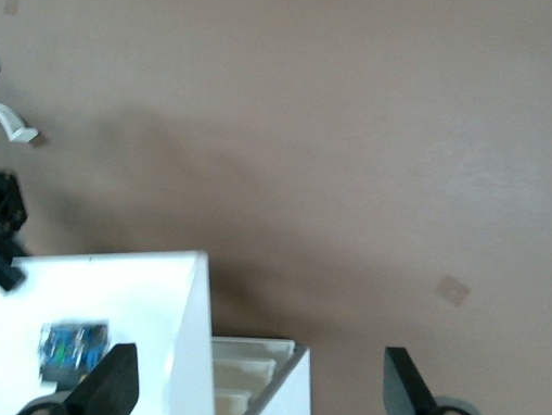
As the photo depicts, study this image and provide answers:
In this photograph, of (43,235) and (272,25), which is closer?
(272,25)

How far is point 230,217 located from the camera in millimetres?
509

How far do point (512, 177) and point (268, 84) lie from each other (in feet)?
0.94

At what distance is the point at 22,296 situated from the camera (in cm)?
36.1

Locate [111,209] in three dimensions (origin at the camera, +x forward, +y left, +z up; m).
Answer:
(0.558, 0.216, -0.002)

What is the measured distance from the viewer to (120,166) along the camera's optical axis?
0.55 meters

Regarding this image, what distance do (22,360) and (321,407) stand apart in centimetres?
30.9

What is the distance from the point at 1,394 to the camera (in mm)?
368

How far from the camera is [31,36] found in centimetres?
59.3

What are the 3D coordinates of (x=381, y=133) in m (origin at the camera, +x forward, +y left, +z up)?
(0.457, -0.116, 0.082)

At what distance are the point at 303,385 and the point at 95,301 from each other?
23.0cm

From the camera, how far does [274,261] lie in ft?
1.62

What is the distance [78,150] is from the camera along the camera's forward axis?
572 millimetres

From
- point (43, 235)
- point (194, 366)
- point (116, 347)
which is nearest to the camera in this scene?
point (116, 347)

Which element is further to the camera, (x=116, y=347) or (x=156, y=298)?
(x=156, y=298)

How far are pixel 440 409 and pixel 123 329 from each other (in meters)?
0.28

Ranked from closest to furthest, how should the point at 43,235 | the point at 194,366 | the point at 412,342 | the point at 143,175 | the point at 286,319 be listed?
the point at 194,366 < the point at 412,342 < the point at 286,319 < the point at 143,175 < the point at 43,235

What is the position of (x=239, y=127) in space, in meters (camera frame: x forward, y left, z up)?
(0.505, 0.044, 0.096)

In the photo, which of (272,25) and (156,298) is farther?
(272,25)

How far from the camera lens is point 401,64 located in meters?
0.45

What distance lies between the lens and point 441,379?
44.1 cm

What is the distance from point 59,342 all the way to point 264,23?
393 mm

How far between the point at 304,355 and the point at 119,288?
0.21 meters
